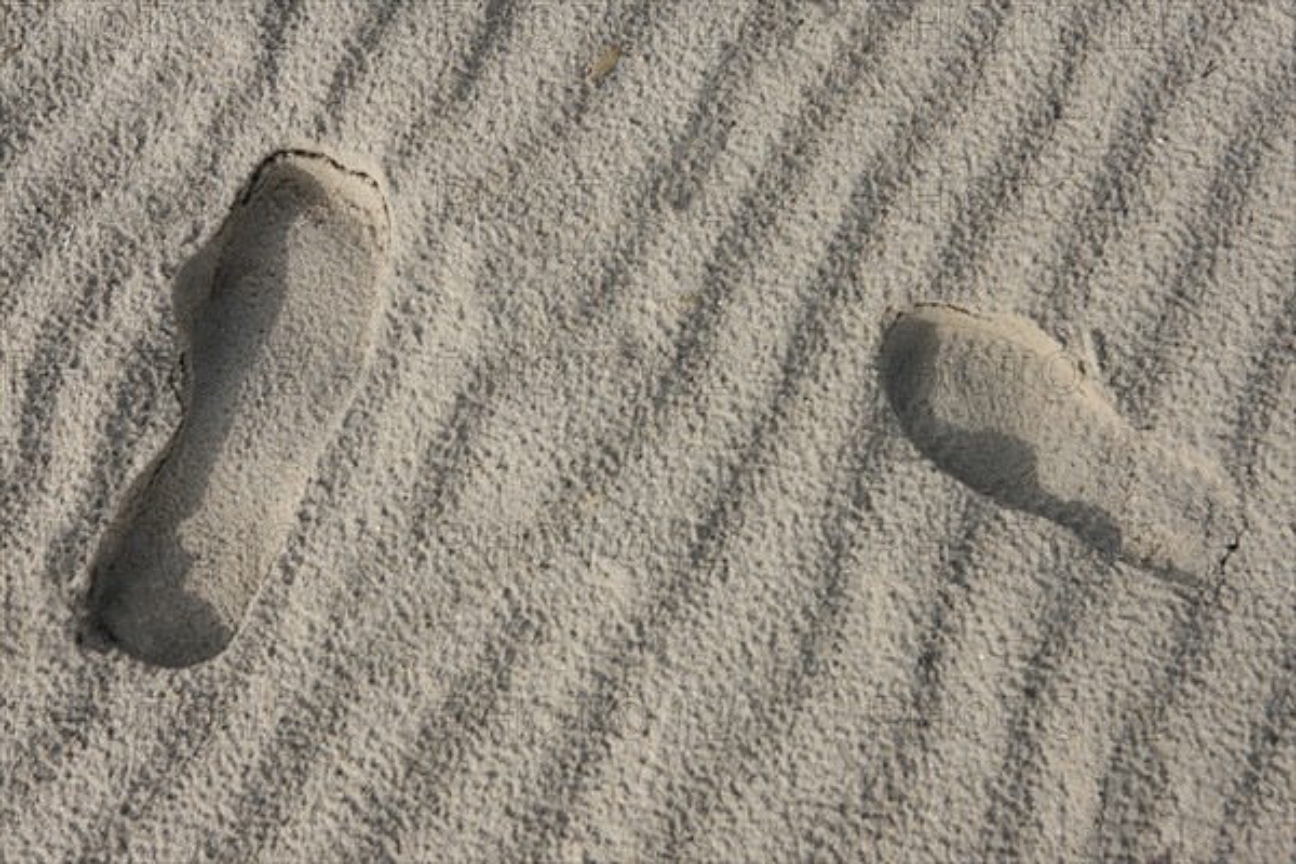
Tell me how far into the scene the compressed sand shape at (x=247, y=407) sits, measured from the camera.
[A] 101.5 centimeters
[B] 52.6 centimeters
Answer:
A
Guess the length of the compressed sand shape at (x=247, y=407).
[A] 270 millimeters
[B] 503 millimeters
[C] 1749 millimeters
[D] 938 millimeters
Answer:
A
